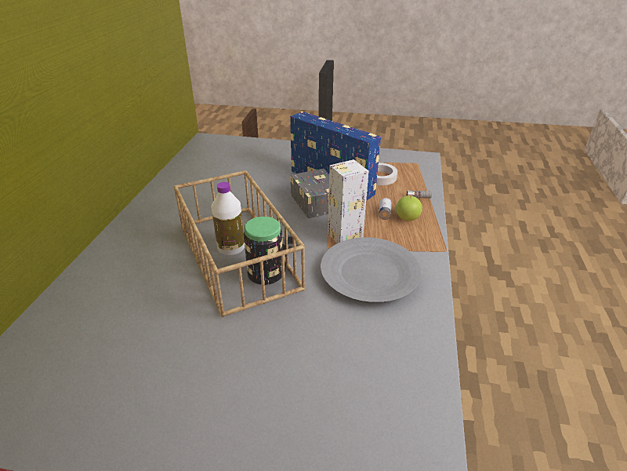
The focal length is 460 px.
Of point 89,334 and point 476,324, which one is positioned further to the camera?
point 476,324

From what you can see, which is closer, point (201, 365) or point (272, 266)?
point (201, 365)

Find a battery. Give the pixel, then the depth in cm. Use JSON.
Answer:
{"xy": [385, 209], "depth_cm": 123.5}

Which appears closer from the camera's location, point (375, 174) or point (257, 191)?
point (257, 191)

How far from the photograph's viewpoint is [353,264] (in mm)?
1091

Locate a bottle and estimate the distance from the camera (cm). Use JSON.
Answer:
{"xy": [227, 221], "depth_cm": 106.7}

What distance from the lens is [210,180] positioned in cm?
117.9

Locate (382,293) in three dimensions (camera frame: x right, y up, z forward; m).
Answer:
(0.150, -0.126, 1.004)

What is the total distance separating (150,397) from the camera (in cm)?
79.9

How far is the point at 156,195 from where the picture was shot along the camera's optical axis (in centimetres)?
135.0

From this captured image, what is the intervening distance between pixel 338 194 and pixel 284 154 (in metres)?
0.556

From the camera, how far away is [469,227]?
2.829 m

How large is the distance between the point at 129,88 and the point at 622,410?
211.0 centimetres

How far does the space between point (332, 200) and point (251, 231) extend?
9.68 inches

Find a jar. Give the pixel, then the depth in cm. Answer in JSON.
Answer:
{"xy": [261, 244], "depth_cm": 96.4}

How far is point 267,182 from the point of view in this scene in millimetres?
1419

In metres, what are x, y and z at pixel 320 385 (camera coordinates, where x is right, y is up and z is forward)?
(0.012, -0.268, 0.821)

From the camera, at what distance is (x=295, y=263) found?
1027 mm

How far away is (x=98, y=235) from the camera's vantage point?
118.9 centimetres

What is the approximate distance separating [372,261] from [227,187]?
382mm
